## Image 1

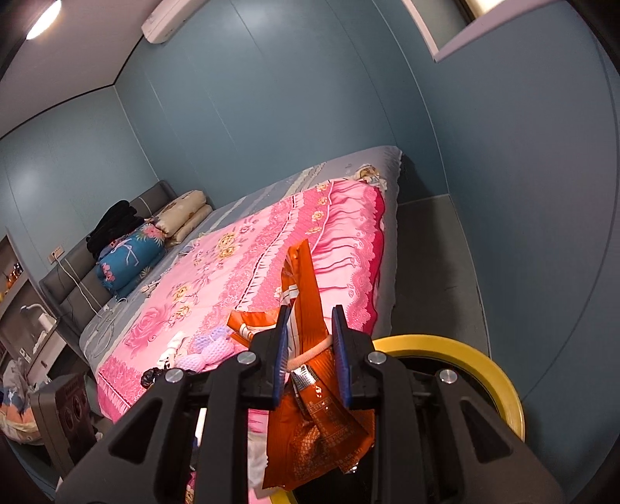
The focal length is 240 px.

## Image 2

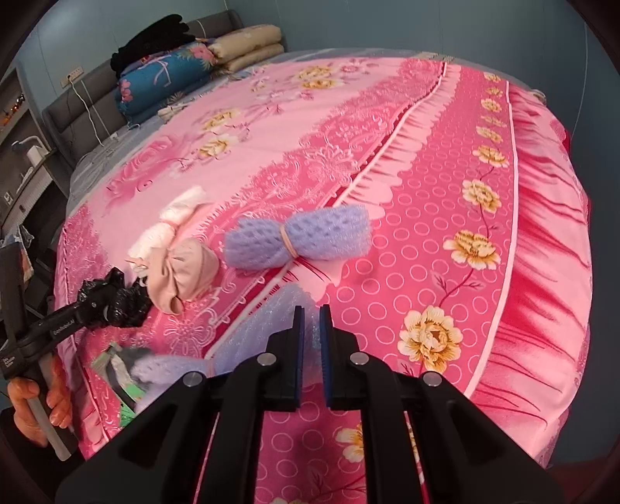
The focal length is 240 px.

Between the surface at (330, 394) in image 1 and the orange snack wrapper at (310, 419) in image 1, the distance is 0.7 inches.
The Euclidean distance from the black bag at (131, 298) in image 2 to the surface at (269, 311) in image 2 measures 6.7 inches.
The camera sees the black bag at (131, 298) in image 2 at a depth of 7.5 inches.
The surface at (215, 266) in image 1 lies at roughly 35.9 inches from the camera.
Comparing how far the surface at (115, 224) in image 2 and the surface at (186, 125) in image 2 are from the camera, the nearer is the surface at (115, 224) in image 2.
